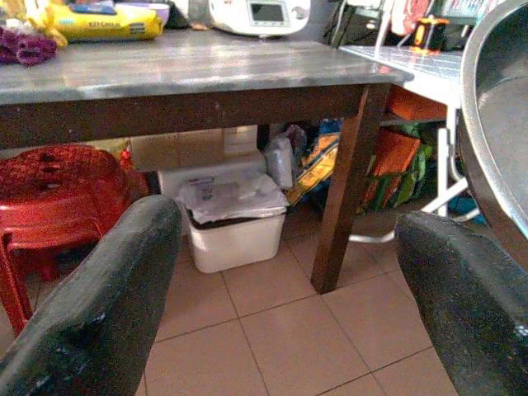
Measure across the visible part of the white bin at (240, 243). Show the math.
Actual size ≈ 28.6 cm
Endpoints: (191, 247), (279, 241)
Size in the image = √((279 - 191)² + (247 - 241)²) = 88 px
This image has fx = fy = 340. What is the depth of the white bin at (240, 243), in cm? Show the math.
Depth = focal length × actual size / size in the image = 340 × 28.6 / 88 = 110.5 cm
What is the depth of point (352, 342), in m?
0.937
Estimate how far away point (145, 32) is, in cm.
75.4
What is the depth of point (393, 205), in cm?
140.3
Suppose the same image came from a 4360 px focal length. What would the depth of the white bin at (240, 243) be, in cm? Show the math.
Depth = focal length × actual size / size in the image = 4360 × 28.6 / 88 = 1417.0 cm
